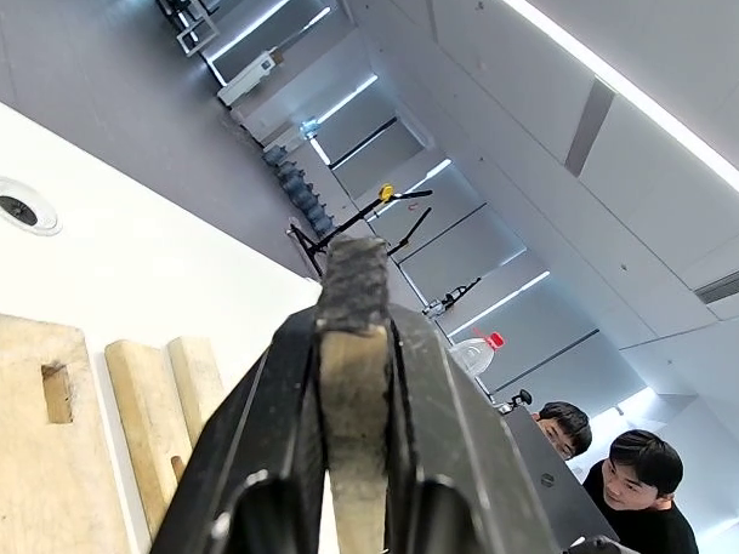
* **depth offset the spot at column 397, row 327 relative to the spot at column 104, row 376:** -17.6 centimeters
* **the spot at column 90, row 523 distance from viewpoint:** 16.7 centimeters
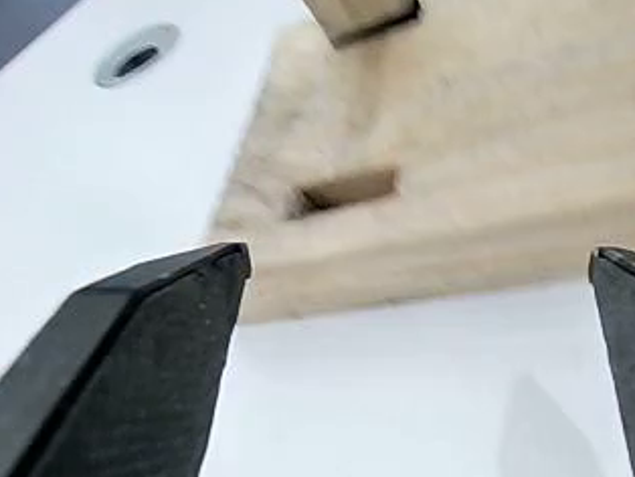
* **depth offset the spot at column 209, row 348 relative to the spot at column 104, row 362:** 2.4 centimeters
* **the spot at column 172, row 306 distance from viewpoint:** 8.1 centimeters
